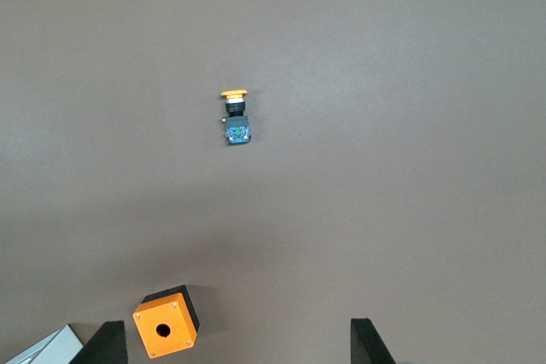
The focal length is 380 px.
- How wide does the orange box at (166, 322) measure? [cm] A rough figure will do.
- 8 cm
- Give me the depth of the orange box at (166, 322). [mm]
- 571 mm
